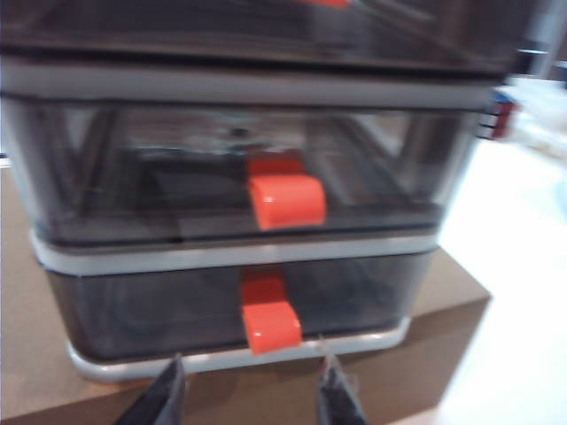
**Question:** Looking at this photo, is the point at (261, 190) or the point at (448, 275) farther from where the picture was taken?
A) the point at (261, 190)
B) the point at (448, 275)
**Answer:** B

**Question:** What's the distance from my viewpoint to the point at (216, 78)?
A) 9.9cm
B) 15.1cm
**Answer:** A

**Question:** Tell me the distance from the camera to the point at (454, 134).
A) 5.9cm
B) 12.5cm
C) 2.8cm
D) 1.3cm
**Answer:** B

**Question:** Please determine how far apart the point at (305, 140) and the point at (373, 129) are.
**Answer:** 2.1cm

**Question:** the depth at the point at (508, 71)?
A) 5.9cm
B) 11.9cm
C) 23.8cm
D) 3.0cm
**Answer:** B

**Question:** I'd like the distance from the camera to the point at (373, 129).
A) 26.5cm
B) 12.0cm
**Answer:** B

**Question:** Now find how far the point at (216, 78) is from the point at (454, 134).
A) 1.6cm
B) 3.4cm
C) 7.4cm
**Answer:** C

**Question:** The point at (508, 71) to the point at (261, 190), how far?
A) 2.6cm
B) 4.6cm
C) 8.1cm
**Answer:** C

